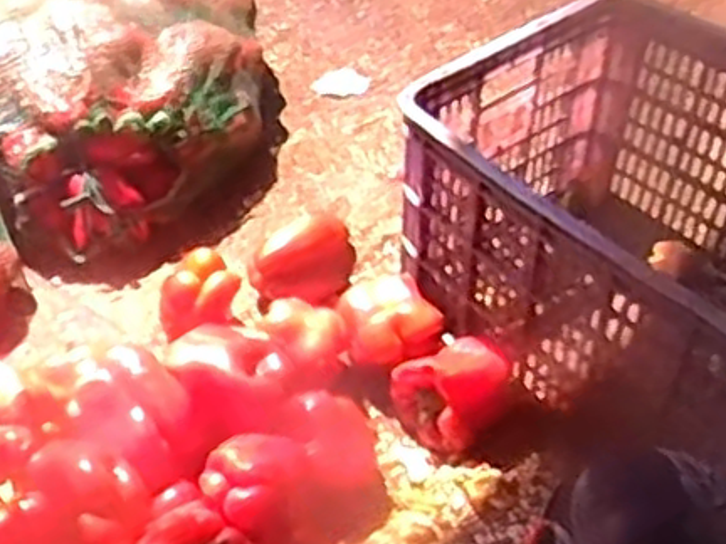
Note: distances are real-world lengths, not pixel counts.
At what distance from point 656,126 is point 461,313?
1.154ft

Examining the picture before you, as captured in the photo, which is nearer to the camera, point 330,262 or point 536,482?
point 536,482

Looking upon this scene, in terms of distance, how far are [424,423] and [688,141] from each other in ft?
1.571

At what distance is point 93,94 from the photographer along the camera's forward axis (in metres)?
1.256

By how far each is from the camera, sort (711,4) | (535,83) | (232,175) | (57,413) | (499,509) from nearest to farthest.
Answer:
(57,413) → (499,509) → (535,83) → (232,175) → (711,4)

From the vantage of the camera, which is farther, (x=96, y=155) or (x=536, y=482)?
(x=96, y=155)

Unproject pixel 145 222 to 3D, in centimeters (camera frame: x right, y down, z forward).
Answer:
(-27.7, -6.3, 127.2)

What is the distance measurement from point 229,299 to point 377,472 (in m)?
0.266

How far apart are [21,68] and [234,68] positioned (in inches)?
11.42

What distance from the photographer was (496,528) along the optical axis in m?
1.025

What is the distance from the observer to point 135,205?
1.265m

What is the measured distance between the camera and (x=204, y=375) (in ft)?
3.076

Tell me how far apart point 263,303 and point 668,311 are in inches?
19.10

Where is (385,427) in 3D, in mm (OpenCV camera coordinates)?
(23, 169, 1106)

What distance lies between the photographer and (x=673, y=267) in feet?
4.121

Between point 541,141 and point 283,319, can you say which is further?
point 541,141

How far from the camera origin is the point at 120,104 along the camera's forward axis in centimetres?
125.9

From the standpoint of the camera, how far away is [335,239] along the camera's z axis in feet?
4.117

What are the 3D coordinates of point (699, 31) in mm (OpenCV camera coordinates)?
(367, -264, 1157)

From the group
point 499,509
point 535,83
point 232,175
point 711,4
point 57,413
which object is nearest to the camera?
point 57,413

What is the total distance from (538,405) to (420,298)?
0.171m

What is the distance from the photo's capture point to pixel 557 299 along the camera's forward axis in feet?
3.247

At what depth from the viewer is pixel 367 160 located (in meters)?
1.478
